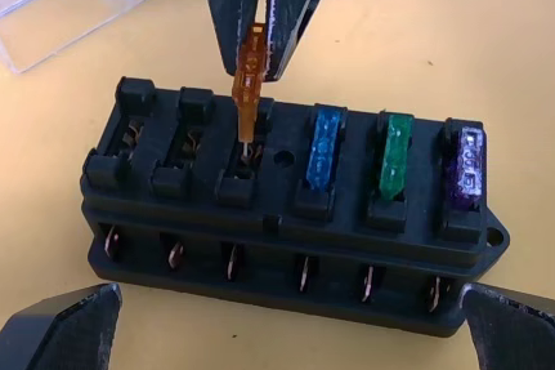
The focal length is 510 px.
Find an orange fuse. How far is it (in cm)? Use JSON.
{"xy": [251, 74], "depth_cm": 9.8}
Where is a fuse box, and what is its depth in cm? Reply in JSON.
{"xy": [280, 210], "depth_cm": 11.4}
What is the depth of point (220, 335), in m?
0.131
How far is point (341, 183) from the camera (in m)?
0.117
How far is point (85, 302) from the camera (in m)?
0.091
